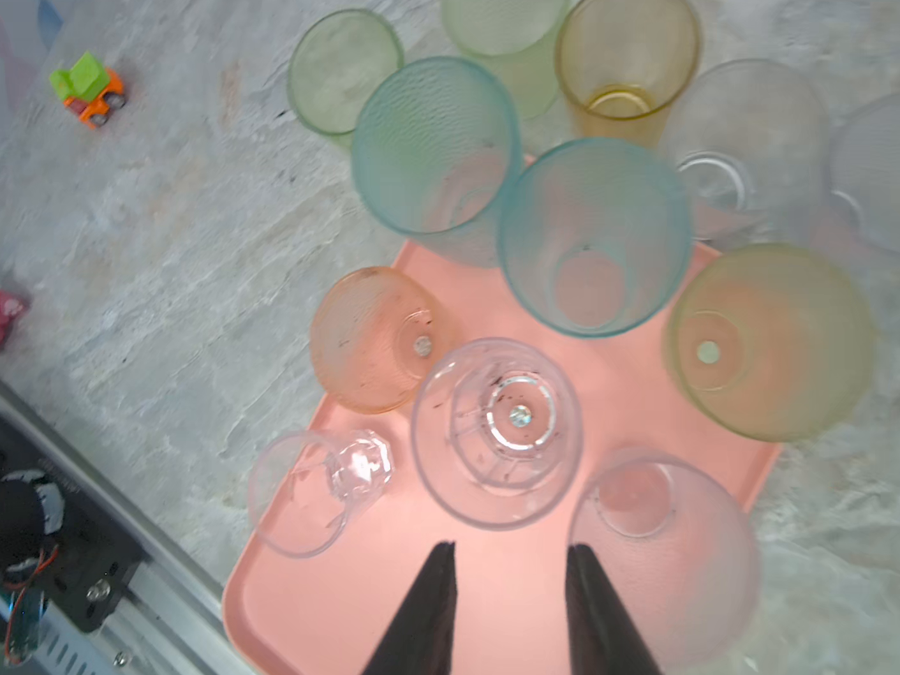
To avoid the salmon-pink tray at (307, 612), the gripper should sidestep right.
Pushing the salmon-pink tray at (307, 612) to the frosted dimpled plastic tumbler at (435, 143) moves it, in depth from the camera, closer
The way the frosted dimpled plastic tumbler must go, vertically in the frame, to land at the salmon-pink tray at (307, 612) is down.
